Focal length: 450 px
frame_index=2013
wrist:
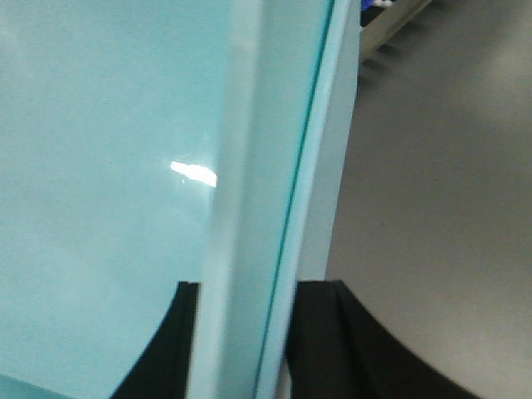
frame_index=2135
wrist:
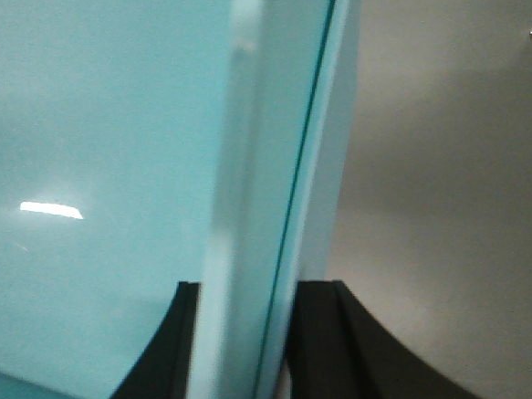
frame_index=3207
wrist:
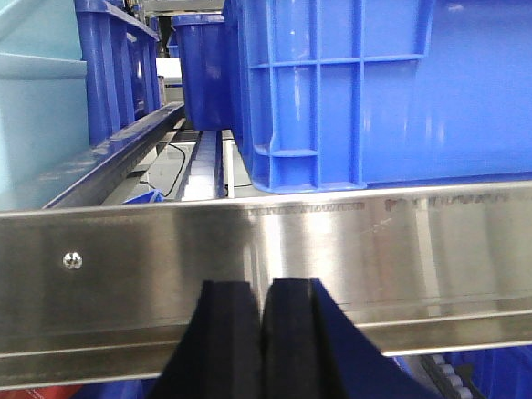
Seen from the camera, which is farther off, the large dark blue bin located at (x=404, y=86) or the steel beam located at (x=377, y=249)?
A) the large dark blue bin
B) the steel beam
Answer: A
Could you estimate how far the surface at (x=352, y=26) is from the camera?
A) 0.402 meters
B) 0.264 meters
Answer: B
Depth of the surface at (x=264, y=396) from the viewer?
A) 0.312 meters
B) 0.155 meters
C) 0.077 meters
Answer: C
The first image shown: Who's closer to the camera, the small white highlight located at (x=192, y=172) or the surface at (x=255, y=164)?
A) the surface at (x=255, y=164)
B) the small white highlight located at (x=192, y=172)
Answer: A
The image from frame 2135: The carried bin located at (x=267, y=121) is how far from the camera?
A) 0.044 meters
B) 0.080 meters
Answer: B
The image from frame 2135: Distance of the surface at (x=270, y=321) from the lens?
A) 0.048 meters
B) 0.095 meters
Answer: B
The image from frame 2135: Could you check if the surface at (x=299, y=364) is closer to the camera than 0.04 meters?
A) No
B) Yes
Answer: A
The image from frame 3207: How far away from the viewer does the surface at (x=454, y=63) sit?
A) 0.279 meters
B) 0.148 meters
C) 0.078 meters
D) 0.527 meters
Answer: A
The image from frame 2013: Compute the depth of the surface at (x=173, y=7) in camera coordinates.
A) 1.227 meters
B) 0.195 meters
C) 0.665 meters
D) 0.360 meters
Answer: B
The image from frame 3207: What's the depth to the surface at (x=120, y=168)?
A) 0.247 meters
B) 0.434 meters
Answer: B
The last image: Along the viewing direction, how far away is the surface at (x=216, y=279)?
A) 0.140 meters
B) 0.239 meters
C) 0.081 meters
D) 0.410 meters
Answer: B
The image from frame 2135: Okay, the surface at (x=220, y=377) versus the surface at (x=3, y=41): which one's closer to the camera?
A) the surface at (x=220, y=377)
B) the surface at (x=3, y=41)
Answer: A
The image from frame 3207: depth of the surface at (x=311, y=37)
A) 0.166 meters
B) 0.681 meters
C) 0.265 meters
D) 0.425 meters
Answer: C
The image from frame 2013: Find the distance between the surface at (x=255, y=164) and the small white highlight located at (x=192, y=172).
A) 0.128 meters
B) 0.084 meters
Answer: A
